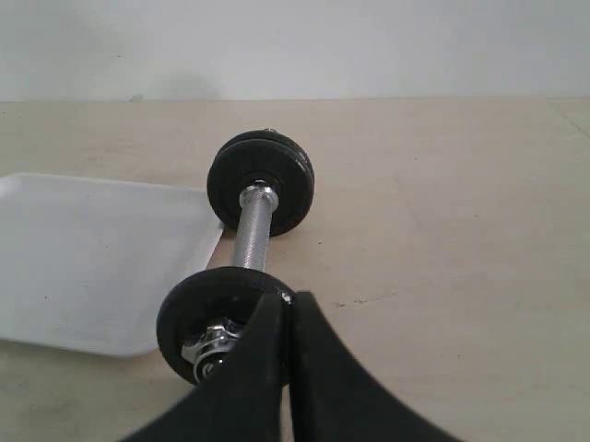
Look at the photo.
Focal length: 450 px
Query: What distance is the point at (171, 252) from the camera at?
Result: 397 millimetres
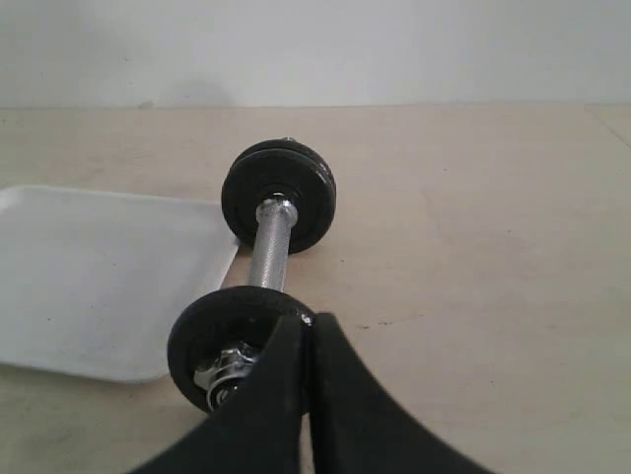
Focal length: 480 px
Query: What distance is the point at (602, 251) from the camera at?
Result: 410 millimetres
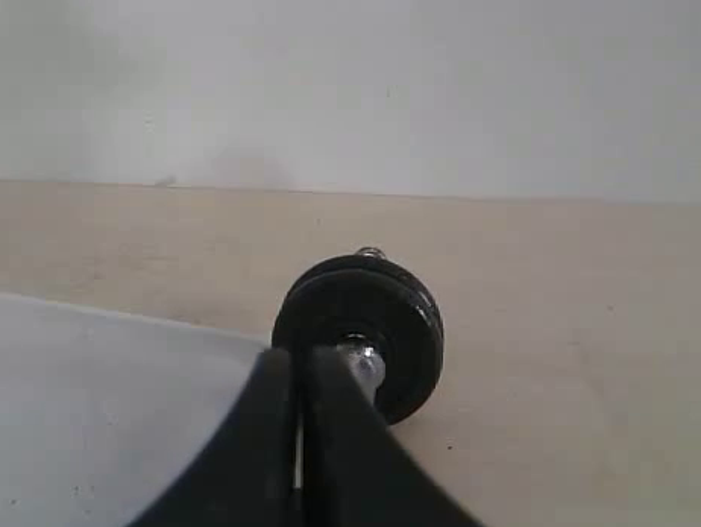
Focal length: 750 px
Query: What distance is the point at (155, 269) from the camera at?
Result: 578 millimetres
